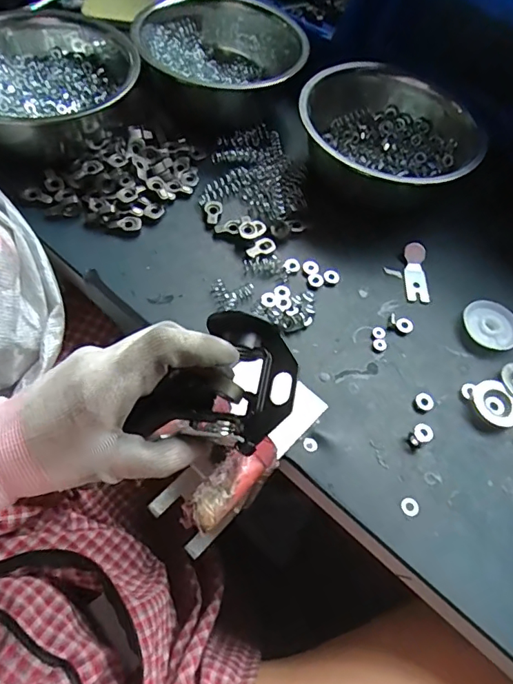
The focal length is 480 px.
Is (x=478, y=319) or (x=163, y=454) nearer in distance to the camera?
(x=163, y=454)

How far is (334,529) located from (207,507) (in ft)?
2.032

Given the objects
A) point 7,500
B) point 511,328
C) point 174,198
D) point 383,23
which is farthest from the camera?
point 383,23

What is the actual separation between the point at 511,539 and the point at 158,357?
0.285 m

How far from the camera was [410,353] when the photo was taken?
0.409 meters

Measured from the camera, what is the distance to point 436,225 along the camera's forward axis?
1.592ft

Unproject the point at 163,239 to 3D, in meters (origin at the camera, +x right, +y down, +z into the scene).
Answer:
(-0.087, -0.096, 0.444)

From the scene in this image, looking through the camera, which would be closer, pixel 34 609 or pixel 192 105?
pixel 34 609

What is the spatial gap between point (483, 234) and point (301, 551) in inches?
24.36

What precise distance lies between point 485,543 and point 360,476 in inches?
3.76

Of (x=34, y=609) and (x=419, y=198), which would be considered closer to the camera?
(x=34, y=609)

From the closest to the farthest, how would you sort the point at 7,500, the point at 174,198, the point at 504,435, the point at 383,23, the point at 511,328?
the point at 7,500 < the point at 504,435 < the point at 511,328 < the point at 174,198 < the point at 383,23

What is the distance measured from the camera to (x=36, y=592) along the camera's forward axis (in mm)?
348

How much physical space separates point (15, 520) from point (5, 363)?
127 mm

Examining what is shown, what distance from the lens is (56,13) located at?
50.2cm

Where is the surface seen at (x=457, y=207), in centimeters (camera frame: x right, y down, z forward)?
(21.0, -14.1, 49.6)

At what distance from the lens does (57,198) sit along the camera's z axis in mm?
443

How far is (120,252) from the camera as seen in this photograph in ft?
1.436

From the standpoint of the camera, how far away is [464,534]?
343 mm

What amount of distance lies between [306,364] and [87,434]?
0.667 ft

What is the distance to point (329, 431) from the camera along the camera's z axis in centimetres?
36.8

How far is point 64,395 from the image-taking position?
0.241 meters

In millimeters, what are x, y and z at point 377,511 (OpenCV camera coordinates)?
(87, 121, 346)
